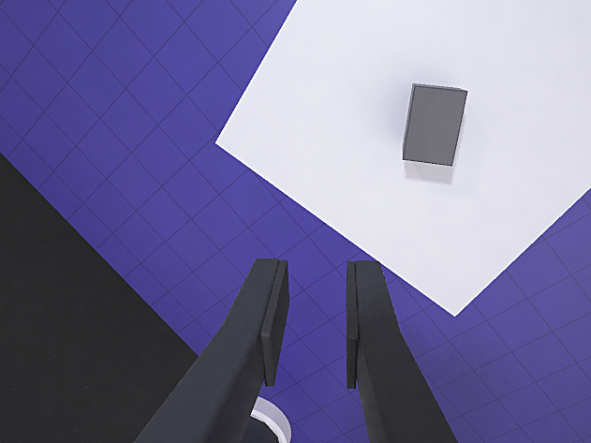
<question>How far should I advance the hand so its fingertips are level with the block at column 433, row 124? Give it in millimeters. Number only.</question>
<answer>174</answer>
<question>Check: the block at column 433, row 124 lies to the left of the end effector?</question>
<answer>Nope.</answer>
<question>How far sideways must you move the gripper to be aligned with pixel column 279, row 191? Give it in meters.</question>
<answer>left by 0.046</answer>
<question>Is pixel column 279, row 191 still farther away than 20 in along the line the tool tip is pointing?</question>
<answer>Nope.</answer>
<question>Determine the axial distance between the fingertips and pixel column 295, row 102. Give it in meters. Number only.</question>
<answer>0.236</answer>
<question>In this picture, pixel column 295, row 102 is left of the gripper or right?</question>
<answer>left</answer>
